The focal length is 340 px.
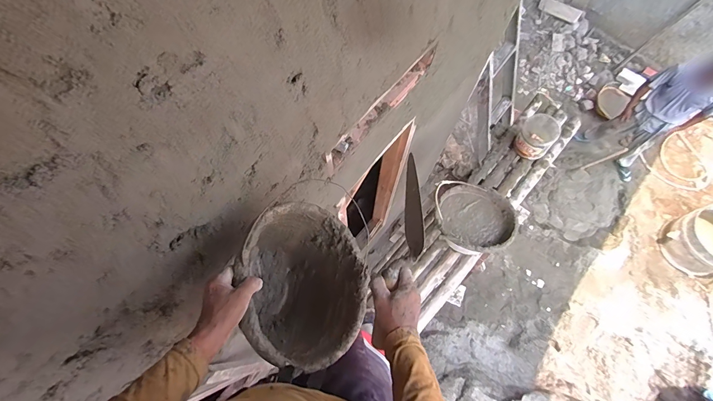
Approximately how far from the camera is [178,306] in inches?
27.55

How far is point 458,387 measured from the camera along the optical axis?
2117 millimetres

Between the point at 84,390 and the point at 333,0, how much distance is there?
769 mm

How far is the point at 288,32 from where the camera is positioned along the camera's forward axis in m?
0.447

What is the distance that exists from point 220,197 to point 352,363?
0.394 m

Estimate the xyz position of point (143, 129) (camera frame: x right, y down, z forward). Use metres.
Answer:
(-0.227, -0.075, 0.365)

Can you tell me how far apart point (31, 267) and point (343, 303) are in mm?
474

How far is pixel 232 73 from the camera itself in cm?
41.4

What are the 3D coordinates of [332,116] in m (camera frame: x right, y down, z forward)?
(-0.050, -0.175, 0.713)

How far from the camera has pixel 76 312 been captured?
18.18 inches

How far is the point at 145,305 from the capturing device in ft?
1.968

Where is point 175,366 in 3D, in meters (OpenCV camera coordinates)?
(-0.222, 0.203, 0.419)

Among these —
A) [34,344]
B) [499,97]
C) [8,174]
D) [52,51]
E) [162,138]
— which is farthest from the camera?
[499,97]

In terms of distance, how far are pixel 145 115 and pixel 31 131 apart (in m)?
0.093

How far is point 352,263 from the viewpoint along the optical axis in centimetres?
68.9

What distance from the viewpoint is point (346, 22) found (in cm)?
53.5

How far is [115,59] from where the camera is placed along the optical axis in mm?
297

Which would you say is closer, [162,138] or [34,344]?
[162,138]

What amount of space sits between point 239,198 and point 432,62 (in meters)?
0.724

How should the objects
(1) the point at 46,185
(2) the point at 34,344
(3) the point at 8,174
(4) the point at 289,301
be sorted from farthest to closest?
(4) the point at 289,301, (2) the point at 34,344, (1) the point at 46,185, (3) the point at 8,174

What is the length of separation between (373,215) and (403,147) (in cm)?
102.0

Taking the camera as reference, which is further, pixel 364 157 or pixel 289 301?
pixel 364 157

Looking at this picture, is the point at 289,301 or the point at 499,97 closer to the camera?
the point at 289,301
